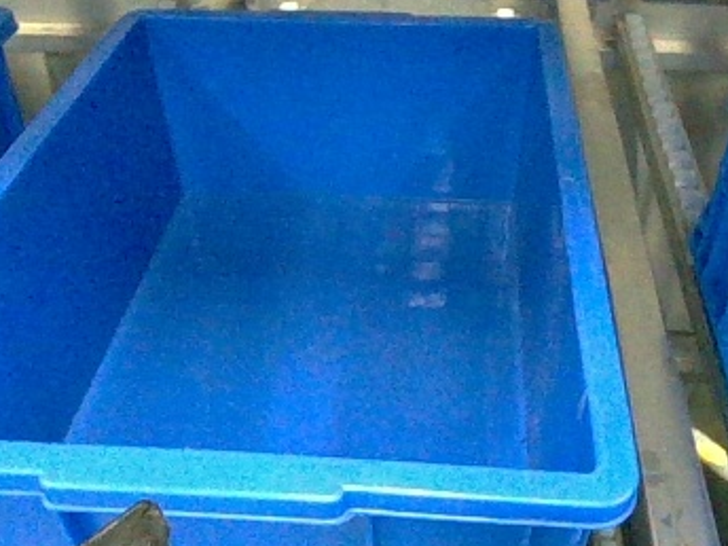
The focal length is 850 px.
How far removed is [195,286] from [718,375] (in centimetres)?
40.0

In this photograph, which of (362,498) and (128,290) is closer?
(362,498)

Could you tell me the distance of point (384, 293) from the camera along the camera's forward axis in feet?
2.207

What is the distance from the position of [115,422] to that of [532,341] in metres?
0.284

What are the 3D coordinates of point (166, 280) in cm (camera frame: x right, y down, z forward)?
(-15.7, 0.7, 69.3)

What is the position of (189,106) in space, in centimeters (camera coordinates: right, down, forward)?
(-14.7, -14.0, 74.9)

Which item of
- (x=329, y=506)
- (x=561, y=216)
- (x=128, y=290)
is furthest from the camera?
(x=128, y=290)

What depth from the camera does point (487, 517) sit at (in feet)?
1.044

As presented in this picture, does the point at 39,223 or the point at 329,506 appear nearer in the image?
the point at 329,506

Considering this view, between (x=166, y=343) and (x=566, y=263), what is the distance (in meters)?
0.316

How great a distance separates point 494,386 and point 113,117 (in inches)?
13.46

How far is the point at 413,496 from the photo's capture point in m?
0.314

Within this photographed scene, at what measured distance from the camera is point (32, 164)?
52.2 cm

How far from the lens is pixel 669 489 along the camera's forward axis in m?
0.435

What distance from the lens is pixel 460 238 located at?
2.415ft

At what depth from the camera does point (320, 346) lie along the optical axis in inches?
24.64

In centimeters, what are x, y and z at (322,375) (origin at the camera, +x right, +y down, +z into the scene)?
(-2.8, 7.3, 59.9)

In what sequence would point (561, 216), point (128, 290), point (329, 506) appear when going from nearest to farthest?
point (329, 506)
point (561, 216)
point (128, 290)

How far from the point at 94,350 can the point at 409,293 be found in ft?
0.781

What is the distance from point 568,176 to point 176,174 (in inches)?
15.48

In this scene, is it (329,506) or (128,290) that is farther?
(128,290)

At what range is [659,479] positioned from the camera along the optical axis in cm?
43.9

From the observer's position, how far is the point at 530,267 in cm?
61.7
